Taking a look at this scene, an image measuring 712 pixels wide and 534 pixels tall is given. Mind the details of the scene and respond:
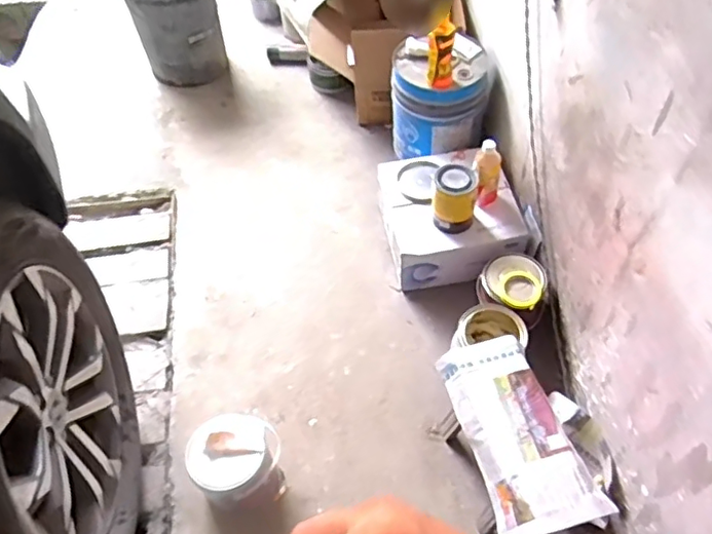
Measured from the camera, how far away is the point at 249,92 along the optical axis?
2.222 m

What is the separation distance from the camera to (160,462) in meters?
1.412

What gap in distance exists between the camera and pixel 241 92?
2.222 metres

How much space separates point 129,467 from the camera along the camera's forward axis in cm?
131.2

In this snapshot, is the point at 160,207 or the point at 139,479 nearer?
the point at 139,479

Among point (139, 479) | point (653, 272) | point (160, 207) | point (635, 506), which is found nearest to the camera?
point (653, 272)

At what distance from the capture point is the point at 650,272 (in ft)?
3.265

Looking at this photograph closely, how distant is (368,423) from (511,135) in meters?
0.865

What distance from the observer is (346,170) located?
77.69 inches

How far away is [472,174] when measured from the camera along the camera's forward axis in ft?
4.839

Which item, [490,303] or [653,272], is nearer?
[653,272]

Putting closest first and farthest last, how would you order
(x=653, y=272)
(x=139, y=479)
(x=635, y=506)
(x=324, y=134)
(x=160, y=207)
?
(x=653, y=272) → (x=635, y=506) → (x=139, y=479) → (x=160, y=207) → (x=324, y=134)

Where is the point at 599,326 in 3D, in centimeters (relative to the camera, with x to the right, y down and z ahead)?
(51.0, 12.4, 122.2)

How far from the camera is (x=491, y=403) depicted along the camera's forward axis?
1.141 m

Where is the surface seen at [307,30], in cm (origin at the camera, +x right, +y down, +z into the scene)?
(-15.1, -76.6, 203.8)

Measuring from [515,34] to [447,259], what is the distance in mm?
563

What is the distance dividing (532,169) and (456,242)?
0.257m

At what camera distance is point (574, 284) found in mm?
1325

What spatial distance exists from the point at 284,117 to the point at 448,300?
37.80 inches

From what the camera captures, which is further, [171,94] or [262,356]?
[171,94]

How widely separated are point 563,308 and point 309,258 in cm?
71.2

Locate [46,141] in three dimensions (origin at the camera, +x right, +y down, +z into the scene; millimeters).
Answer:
(-647, -262, 1352)

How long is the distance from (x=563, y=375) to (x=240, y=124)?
1.365 metres
